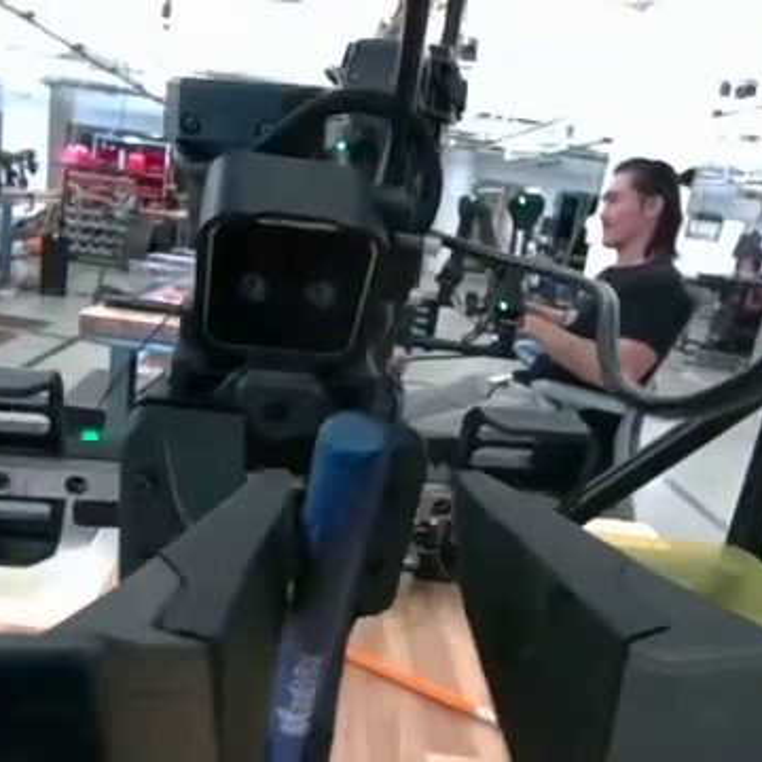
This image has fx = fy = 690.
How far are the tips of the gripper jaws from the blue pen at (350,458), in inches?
0.5 inches

